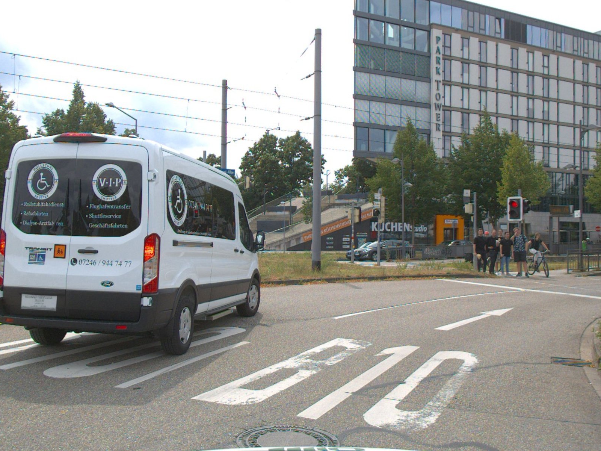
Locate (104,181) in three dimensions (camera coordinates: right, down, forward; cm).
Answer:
(-210, -45, 643)

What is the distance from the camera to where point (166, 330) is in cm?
699

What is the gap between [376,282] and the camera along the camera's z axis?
19.2 metres

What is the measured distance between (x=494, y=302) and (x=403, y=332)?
5.72 m

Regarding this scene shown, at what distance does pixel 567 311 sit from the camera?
536 inches

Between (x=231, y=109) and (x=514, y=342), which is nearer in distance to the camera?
(x=514, y=342)

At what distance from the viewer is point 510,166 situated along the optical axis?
4369 cm

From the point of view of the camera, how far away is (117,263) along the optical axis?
6382 millimetres

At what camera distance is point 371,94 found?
6774 centimetres

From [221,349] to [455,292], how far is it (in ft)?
33.9

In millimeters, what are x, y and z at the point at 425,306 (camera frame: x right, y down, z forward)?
(2796, 1722, 13660)

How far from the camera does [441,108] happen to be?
2847 inches

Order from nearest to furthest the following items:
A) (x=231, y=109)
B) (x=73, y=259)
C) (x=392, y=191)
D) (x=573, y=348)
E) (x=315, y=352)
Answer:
(x=73, y=259) < (x=315, y=352) < (x=573, y=348) < (x=231, y=109) < (x=392, y=191)

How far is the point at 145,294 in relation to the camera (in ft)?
21.1

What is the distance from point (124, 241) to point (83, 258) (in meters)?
0.46

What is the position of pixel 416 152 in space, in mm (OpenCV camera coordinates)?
(9804, -5891, 51852)

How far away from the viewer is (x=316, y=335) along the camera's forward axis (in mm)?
9551

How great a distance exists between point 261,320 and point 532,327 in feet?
16.0

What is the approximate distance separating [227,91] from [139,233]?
24149mm

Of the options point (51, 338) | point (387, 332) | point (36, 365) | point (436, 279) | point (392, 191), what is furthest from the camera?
point (392, 191)

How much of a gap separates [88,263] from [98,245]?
0.21m

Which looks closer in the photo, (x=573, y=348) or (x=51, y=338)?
(x=51, y=338)

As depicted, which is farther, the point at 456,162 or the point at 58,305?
the point at 456,162
